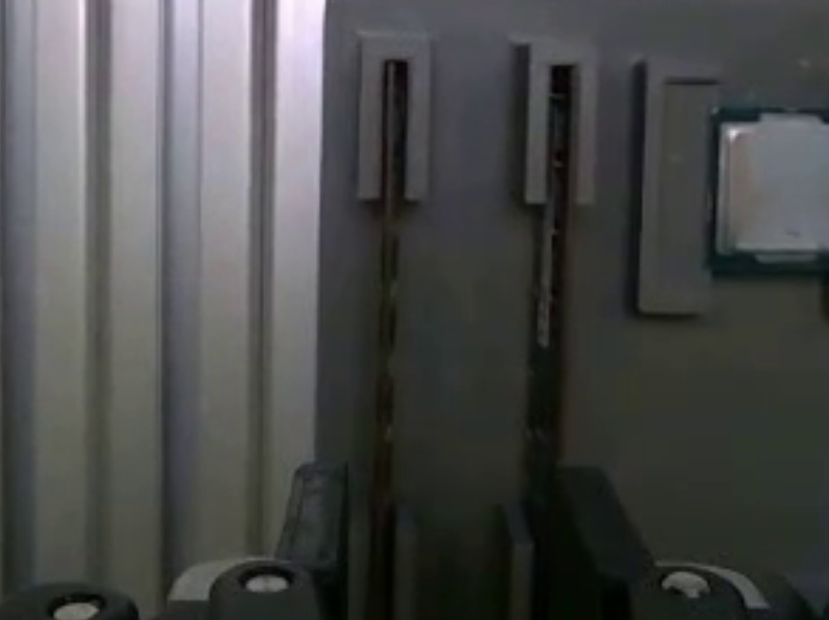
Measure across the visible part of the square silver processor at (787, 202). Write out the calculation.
True size ≈ 3.3 cm
Edges: (786, 261), (790, 114)
Size in pixels = √((790 − 786)² + (261 − 114)²) = 147 px
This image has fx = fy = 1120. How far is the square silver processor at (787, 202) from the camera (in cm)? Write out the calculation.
Distance = focal length × true size ÷ size in pixels = 1120 × 3.3 ÷ 147 = 25.1 cm
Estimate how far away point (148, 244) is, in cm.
26.7
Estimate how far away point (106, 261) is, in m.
0.27
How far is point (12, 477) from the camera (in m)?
0.27
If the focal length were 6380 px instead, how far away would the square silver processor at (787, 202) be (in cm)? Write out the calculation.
Distance = focal length × true size ÷ size in pixels = 6380 × 3.3 ÷ 147 = 143.2 cm
